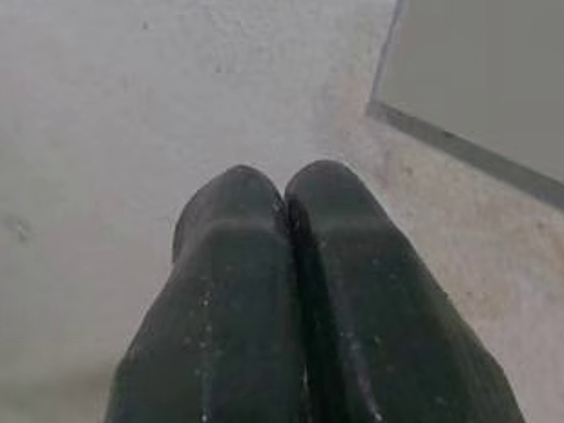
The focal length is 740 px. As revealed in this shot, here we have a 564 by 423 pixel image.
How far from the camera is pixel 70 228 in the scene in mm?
401

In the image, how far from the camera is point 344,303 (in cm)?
6.8

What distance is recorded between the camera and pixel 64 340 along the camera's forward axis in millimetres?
440

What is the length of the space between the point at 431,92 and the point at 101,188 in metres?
0.197

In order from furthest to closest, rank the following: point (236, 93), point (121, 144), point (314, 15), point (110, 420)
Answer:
point (121, 144)
point (236, 93)
point (314, 15)
point (110, 420)

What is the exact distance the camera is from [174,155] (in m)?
0.325

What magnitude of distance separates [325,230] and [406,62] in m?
0.169

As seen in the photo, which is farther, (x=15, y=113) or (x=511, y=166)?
(x=15, y=113)

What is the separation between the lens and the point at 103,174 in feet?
1.202

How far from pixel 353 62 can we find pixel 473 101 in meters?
0.045

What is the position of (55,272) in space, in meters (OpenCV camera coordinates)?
(-0.132, 0.036, 0.425)

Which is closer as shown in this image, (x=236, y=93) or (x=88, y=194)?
(x=236, y=93)

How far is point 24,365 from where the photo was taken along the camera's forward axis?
485 millimetres

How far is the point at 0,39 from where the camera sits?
1.300 feet

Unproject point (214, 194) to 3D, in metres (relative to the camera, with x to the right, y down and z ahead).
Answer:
(-0.008, -0.002, 0.090)

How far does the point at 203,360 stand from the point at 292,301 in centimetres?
1.2

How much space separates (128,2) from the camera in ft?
1.039

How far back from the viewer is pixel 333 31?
0.252 m

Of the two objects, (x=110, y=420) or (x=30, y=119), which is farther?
(x=30, y=119)

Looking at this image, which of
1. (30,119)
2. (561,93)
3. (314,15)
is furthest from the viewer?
(30,119)

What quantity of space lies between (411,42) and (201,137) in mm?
110

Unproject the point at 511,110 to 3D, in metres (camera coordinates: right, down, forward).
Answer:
(0.065, -0.029, 0.217)
